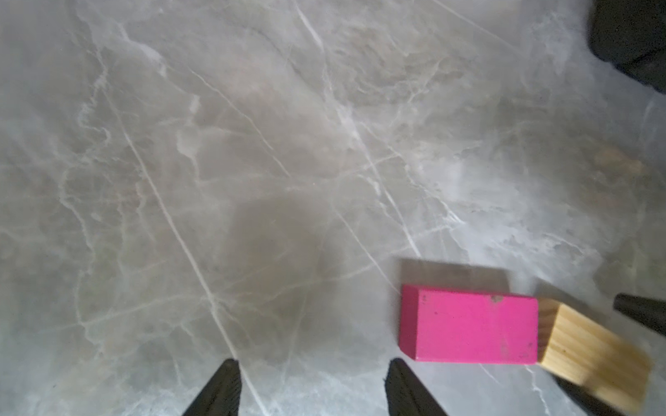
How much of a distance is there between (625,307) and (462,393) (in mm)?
91

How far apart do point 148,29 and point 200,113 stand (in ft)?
0.135

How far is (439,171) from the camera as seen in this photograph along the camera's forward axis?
0.481 feet

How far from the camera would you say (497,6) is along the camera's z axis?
0.167 meters

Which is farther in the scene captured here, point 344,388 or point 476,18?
point 476,18

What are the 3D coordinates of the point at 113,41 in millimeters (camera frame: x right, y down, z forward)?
(-95, -67, 115)

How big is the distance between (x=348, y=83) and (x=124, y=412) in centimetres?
16.4

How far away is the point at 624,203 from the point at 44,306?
291mm

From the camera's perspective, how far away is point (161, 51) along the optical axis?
120 millimetres

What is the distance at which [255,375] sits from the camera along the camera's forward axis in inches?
4.49

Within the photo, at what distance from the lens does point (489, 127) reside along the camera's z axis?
0.514 feet

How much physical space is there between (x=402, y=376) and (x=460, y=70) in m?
0.145

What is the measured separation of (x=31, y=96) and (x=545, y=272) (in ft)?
0.823

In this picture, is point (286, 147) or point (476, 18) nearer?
point (286, 147)

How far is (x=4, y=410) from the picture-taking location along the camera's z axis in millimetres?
91

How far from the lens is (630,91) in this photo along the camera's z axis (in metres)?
0.184

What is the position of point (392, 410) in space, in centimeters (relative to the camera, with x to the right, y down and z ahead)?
(1.9, 6.1, 8.9)

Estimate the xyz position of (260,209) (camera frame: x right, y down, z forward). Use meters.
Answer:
(-0.033, 0.001, 0.123)

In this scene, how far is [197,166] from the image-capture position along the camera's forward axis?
11.8cm

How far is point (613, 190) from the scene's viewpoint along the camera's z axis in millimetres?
172

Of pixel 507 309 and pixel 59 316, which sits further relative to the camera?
pixel 507 309
